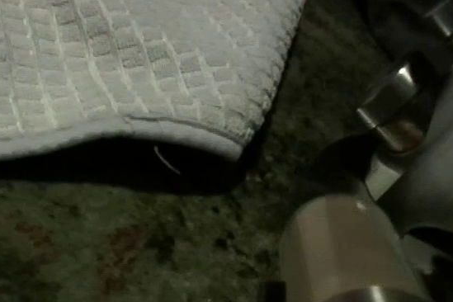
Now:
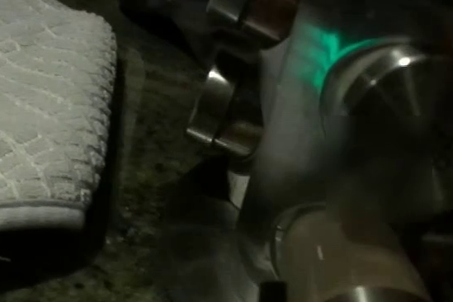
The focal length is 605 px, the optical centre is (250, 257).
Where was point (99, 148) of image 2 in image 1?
[271, 93]
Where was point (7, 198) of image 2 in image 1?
[191, 117]
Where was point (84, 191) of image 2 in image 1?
[249, 131]
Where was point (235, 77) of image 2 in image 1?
[421, 82]
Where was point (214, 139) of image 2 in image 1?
[378, 126]
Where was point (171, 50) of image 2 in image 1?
[347, 5]
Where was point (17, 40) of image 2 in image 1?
out of view
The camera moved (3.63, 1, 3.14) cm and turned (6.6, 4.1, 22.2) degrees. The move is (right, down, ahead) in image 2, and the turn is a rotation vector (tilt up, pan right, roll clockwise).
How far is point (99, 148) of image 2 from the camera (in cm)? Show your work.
Match in image 1: (271, 93)
Lens distortion: small
With the camera's turn undone = (271, 93) rotated by (-6.6, -4.1, -22.2) degrees = (180, 176)
Shift in x = 180 - 99 = 81 px
Pixels from centre = 180 - 250 = -70 px
Depth = (focal length * move right - pixels from centre * move ahead) / shift = (605 * 3.63 - (-70) * 3.14) / 81 = (2196.15 - (-219.8)) / 81 = 2415.95 / 81 = 29.8 cm
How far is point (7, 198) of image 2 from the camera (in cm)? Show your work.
Match in image 1: (191, 117)
Lens distortion: small
With the camera's turn undone = (191, 117) rotated by (-6.6, -4.1, -22.2) degrees = (114, 226)
Shift in x = 114 - 7 = 107 px
Pixels from centre = 114 - 250 = -136 px
Depth = (focal length * move right - pixels from centre * move ahead) / shift = (605 * 3.63 - (-136) * 3.14) / 107 = (2196.15 - (-427.04)) / 107 = 2623.19 / 107 = 24.5 cm
